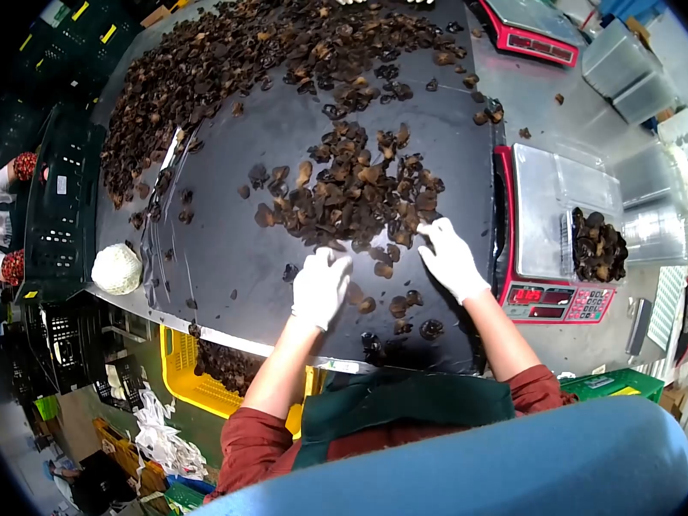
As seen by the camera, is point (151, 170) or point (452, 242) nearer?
point (452, 242)

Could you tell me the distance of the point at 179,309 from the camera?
498 mm

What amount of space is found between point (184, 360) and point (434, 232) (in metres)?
0.986

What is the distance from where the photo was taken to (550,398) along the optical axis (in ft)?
0.687

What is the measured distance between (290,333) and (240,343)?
7.12 inches

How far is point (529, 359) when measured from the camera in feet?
0.956

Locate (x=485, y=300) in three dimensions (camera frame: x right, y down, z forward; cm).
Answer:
(20.5, 6.2, 34.4)

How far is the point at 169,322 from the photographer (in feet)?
1.649

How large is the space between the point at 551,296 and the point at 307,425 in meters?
0.432

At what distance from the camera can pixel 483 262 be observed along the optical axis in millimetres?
432

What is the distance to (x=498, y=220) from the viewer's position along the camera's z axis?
0.427 meters

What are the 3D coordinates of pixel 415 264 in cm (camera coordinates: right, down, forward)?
(12.5, 1.0, 44.9)

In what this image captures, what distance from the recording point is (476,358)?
424 mm

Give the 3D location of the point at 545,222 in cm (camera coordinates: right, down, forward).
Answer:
(31.2, -5.8, 32.3)

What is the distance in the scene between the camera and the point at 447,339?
431 millimetres

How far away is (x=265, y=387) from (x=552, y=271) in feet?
1.529

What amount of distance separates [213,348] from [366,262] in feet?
2.442

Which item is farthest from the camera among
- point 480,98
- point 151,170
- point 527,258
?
point 151,170

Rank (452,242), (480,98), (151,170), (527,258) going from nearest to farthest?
(527,258)
(452,242)
(480,98)
(151,170)

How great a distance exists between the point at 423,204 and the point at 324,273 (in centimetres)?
20.9

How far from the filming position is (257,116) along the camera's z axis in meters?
0.493
